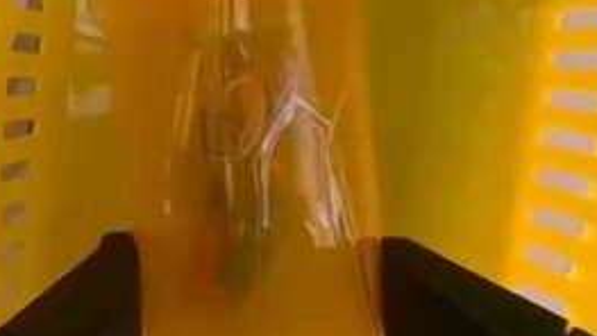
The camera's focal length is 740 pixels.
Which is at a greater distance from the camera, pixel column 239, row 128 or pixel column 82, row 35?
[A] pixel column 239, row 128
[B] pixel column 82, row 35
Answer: [B]
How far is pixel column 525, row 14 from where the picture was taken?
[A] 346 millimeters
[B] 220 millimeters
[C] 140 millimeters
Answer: [C]
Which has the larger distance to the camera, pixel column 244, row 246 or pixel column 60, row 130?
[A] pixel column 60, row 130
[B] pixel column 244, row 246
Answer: [A]
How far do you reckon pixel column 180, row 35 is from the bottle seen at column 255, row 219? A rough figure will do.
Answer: 28 millimeters
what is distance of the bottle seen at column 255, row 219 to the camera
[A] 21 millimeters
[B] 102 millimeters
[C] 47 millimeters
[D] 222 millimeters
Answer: [B]
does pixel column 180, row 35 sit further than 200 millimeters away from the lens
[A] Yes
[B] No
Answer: [B]
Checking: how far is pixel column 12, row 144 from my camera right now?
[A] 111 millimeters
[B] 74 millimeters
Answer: [A]
